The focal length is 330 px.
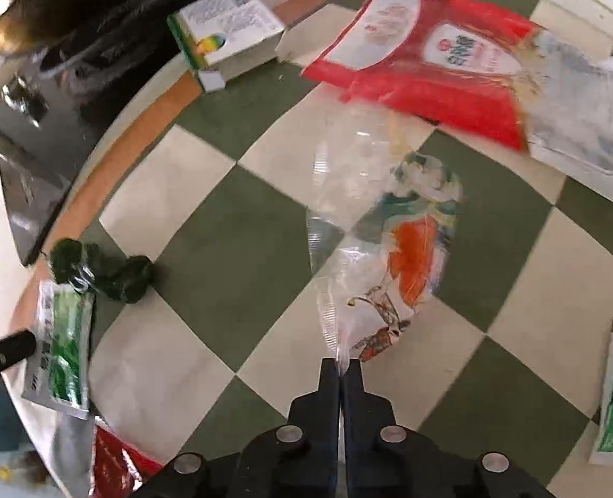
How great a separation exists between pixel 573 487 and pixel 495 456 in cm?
9.0

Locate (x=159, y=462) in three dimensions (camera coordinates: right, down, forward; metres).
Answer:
(-0.074, 0.098, 0.120)

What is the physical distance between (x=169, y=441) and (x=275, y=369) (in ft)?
0.216

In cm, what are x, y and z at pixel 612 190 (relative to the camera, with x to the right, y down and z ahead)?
(15.4, -3.7, 11.0)

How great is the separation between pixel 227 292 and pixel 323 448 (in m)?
0.085

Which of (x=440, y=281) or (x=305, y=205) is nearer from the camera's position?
(x=440, y=281)

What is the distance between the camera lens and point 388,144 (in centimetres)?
13.6

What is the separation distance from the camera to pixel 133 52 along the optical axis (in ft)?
0.730

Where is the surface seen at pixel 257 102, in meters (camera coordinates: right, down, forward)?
(-0.029, -0.084, 0.173)

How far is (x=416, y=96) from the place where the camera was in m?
0.147

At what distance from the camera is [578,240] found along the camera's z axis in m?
0.111

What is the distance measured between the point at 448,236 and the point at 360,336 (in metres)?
0.054

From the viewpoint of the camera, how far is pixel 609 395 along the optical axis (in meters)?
0.084

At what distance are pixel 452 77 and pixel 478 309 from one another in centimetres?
12.4

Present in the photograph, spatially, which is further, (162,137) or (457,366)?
(162,137)

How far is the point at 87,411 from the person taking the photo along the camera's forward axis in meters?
0.137

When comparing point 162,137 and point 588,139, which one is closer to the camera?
point 588,139

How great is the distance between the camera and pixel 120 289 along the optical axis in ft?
0.472

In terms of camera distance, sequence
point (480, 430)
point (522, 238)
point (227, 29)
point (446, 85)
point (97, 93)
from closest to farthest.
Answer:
point (480, 430)
point (522, 238)
point (446, 85)
point (227, 29)
point (97, 93)

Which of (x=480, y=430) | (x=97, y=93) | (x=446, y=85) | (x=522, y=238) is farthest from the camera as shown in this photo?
(x=97, y=93)

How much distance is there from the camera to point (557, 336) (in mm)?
102

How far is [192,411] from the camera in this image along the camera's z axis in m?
0.124

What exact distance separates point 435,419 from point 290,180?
0.120m
